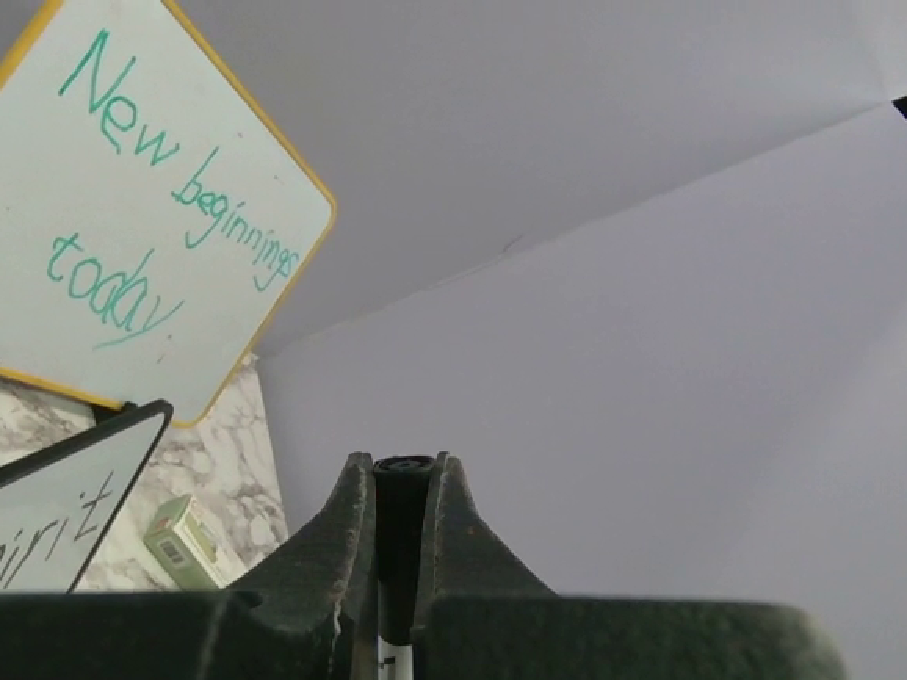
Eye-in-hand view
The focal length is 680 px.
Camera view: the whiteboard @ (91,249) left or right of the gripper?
left
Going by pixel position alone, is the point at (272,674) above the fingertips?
no
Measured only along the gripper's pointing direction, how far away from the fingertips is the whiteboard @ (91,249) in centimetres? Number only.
31.1
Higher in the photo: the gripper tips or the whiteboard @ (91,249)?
the whiteboard @ (91,249)
